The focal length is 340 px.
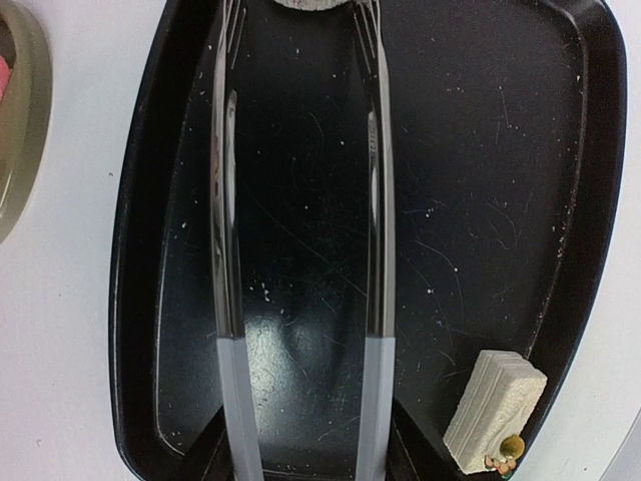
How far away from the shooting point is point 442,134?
150 mm

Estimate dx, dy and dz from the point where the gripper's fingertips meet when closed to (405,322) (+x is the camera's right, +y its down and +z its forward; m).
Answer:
(0.046, -0.012, 0.070)

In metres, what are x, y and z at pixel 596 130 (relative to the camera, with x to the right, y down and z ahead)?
(0.165, -0.064, 0.147)

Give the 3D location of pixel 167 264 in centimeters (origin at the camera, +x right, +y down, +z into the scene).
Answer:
(-6.7, 1.1, 15.0)

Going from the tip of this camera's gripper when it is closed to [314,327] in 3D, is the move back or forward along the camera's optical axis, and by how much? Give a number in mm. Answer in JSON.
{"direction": "forward", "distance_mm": 66}

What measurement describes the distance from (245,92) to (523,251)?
0.529 ft

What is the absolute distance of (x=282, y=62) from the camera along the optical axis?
0.458 feet

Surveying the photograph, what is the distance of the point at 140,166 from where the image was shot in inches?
4.83

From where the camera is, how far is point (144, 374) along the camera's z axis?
151 mm

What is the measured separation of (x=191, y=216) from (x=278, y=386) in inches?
3.67

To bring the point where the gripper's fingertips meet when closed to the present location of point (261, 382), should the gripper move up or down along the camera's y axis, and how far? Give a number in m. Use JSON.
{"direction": "down", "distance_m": 0.019}

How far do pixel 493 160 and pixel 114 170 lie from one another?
18.5 cm

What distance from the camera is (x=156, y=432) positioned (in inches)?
6.38

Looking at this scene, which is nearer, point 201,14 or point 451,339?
point 201,14

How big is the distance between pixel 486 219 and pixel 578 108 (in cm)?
9.9

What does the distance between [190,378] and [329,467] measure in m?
0.10

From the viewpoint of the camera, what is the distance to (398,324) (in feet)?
0.54

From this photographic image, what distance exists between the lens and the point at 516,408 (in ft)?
0.46

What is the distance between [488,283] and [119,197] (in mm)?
177

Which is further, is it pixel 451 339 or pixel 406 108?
pixel 451 339

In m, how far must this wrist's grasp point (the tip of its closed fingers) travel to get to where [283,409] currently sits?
0.08

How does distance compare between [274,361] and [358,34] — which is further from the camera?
[274,361]

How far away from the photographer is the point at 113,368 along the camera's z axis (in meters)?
0.13

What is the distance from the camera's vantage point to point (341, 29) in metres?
0.14

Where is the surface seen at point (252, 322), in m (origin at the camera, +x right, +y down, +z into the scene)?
(-0.028, 0.038, 0.157)
